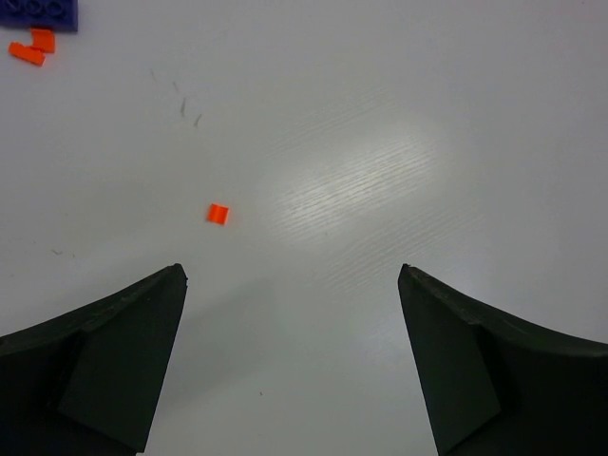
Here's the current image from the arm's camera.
the small orange lego at (x=218, y=213) along-axis distance ahead of gripper: 15.1 cm
the dark blue lego at (x=55, y=14) separation from fingertips: 33.6 cm
the small orange lego at (x=218, y=213) side relative to gripper (left/right): left
